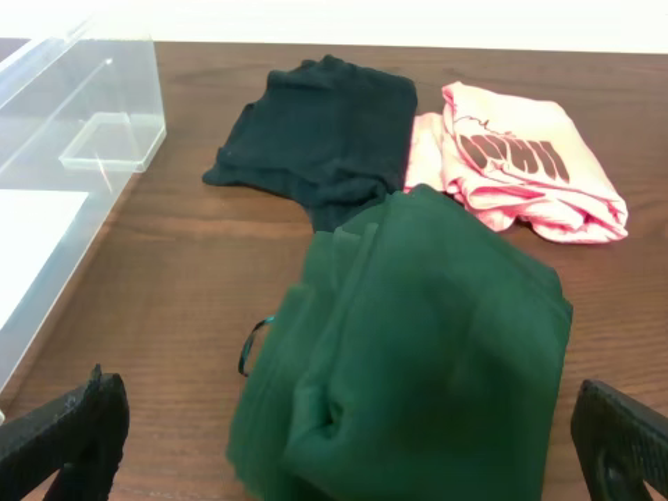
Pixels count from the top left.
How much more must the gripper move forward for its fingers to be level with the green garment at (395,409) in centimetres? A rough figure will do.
6cm.
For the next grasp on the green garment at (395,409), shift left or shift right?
Right.
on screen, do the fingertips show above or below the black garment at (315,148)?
Below.
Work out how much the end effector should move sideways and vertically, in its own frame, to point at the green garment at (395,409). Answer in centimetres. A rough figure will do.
Right: 2cm and down: 5cm.
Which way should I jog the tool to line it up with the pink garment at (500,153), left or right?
Right.
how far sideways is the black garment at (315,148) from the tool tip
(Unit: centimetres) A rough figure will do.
Left: 3cm.
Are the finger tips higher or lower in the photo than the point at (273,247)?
Lower.
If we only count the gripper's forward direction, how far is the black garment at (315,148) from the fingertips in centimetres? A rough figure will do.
29cm.
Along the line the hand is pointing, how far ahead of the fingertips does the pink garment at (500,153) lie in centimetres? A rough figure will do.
25cm.
